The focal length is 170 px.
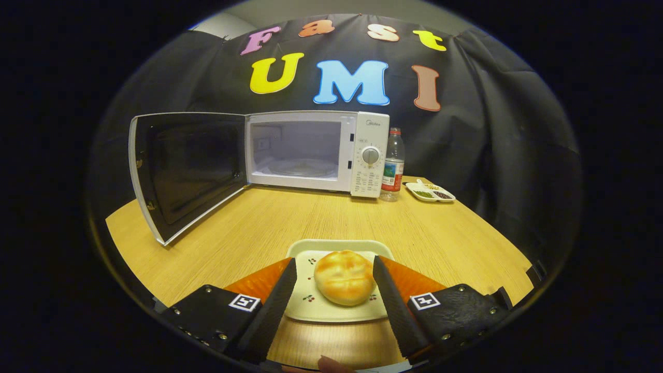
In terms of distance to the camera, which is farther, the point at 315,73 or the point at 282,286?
the point at 315,73

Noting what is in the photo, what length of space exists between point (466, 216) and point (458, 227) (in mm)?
97

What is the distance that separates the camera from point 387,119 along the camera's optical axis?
1.171ft

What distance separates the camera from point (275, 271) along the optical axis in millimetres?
113

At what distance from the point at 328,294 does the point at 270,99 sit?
911mm

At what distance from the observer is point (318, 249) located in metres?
0.241

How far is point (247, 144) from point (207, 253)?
36.0cm

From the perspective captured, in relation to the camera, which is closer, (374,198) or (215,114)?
(215,114)

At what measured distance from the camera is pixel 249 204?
0.391 m

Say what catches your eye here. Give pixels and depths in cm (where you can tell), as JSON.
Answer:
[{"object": "light wooden table", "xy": [269, 222], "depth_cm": 31.8}, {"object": "plastic water bottle", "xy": [393, 166]}, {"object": "microwave door", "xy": [184, 174]}, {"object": "pale rectangular plate", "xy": [336, 247], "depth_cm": 24.2}, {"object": "small divided dish", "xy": [430, 191], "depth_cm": 52.0}, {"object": "white microwave", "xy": [317, 153], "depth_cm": 61.8}]

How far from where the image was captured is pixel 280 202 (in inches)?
16.25

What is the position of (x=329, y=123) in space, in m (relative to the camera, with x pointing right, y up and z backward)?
(-0.018, 0.198, -0.389)

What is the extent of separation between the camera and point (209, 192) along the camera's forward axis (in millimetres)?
305

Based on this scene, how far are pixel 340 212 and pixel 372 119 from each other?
260 millimetres

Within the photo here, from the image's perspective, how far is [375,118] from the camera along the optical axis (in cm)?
35.9

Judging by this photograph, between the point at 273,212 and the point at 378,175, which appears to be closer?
the point at 273,212

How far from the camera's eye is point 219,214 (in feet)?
1.076

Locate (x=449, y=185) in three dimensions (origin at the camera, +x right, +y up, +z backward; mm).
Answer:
(568, 43, -718)
